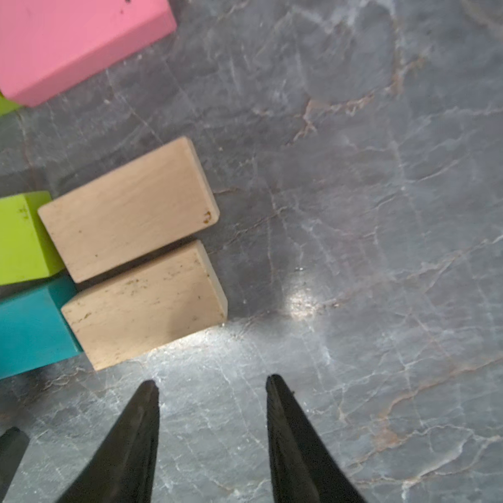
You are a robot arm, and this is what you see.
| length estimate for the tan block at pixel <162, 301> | 62 mm |
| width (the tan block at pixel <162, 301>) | 31 mm |
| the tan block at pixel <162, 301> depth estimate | 108 mm |
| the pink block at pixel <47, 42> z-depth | 87 mm |
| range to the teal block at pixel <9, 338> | 119 mm |
